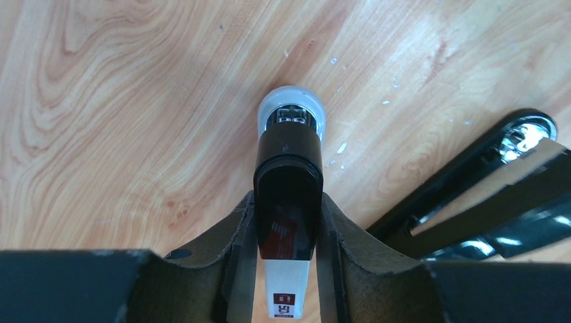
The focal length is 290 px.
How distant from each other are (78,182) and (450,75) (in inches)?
9.85

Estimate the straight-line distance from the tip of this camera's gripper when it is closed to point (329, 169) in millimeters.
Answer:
54

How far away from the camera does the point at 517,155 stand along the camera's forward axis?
0.17 metres

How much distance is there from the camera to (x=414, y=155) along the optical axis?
0.19 m

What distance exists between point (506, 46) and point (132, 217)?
264 millimetres

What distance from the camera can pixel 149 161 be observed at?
19.2 centimetres

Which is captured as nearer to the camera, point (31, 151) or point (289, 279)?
point (289, 279)

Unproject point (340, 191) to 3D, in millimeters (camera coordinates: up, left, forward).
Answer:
(-19, -34, 201)

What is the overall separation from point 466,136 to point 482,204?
49mm

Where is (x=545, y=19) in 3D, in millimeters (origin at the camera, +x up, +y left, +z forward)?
(78, -137, 155)

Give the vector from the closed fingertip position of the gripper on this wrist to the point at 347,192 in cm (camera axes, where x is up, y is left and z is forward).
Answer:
(-0.2, -4.1, 5.2)

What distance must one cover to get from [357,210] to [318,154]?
0.337 ft

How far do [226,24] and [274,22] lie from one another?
1.02 inches

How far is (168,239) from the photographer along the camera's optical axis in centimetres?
22.0

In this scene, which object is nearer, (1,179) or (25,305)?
(25,305)

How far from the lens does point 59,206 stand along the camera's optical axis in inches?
8.17

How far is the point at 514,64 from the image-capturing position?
0.17 meters

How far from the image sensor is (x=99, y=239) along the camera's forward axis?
220mm

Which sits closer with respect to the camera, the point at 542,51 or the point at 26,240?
the point at 542,51

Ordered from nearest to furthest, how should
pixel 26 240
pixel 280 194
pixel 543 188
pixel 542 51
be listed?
pixel 280 194 → pixel 543 188 → pixel 542 51 → pixel 26 240

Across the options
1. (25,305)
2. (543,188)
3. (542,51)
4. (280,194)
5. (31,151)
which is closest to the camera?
(25,305)

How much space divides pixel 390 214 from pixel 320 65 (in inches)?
4.48

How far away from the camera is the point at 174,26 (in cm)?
15.7

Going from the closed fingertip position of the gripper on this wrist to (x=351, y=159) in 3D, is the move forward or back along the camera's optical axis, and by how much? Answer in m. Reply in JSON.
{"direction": "forward", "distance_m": 0.042}

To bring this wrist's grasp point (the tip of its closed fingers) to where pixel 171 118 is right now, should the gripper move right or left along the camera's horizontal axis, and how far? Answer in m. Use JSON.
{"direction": "left", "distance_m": 0.073}

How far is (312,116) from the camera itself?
0.15 meters

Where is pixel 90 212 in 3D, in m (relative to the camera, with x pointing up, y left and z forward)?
(-0.035, 0.146, 0.209)
